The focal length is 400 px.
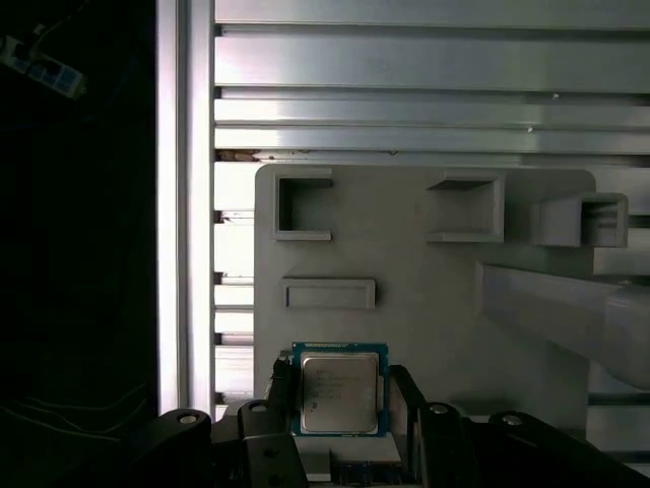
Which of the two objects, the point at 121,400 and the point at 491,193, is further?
the point at 121,400

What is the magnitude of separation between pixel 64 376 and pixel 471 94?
124.7cm

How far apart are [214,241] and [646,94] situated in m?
0.297

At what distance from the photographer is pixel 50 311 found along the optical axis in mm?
1083

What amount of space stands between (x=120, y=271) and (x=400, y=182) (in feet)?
3.353

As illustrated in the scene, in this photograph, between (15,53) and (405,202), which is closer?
(405,202)

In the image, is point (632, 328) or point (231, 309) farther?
point (231, 309)

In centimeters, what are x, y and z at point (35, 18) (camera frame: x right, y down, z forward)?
(-75.5, -61.0, 104.5)

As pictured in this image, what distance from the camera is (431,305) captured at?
0.256 m

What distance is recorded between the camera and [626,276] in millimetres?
264

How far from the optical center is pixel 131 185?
3.502 feet

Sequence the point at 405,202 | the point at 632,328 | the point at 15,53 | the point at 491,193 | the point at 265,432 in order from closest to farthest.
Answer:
the point at 265,432 → the point at 632,328 → the point at 491,193 → the point at 405,202 → the point at 15,53

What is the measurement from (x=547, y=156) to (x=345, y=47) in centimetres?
14.9

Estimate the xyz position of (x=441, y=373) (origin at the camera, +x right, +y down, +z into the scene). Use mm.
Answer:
(76, 78, 258)

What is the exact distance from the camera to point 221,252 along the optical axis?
0.263m

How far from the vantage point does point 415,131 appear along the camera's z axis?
260 millimetres

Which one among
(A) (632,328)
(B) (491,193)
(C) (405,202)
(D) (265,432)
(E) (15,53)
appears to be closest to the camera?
(D) (265,432)

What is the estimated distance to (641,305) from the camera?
12.0 cm

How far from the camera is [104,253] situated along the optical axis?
1.075 meters

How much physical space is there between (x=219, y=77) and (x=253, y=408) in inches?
8.54

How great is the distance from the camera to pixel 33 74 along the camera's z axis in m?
1.049

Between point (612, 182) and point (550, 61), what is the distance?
0.089 meters

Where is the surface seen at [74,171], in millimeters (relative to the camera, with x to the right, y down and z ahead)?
(-661, -214, 1062)
